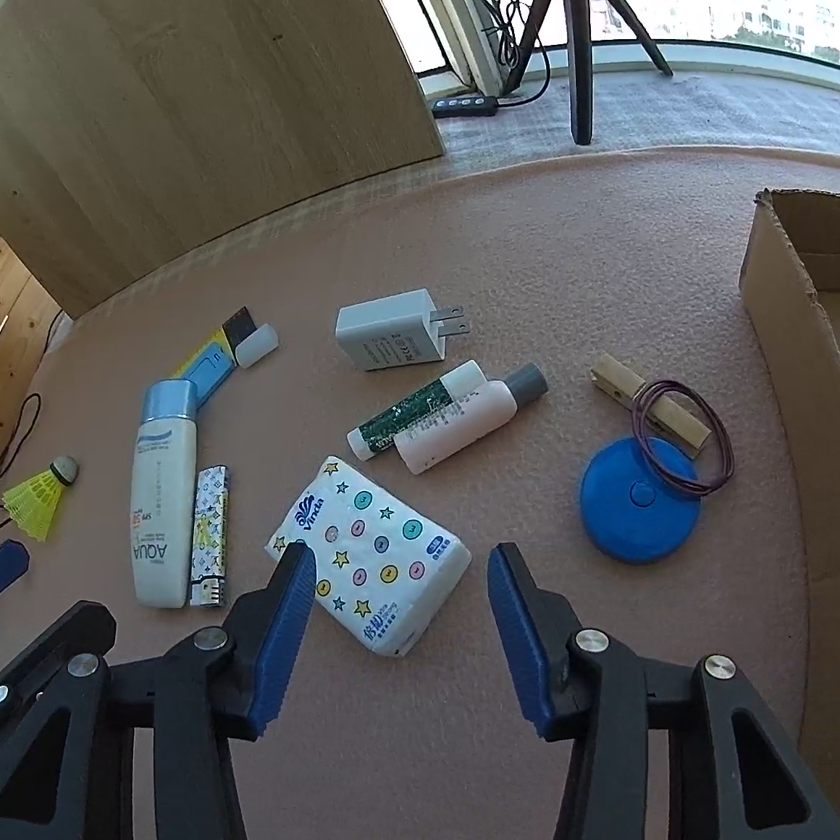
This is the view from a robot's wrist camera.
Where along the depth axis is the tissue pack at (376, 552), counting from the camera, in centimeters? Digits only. 16.7
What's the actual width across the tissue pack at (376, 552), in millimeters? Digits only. 53
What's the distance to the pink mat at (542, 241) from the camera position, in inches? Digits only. 9.3
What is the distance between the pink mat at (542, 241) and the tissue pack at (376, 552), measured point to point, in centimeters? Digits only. 19.7
